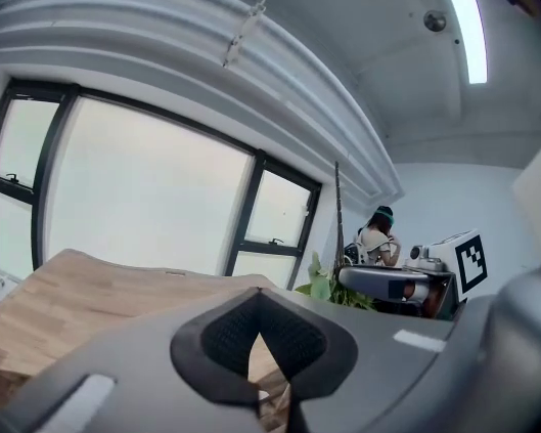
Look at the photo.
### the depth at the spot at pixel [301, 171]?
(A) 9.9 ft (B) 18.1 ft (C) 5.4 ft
(C)

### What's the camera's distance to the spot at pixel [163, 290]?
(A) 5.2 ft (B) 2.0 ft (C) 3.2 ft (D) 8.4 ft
(B)

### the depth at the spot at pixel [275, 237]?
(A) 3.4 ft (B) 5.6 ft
(B)

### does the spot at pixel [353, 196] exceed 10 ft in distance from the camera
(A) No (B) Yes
(A)

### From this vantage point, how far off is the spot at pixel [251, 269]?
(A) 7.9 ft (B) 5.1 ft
(B)

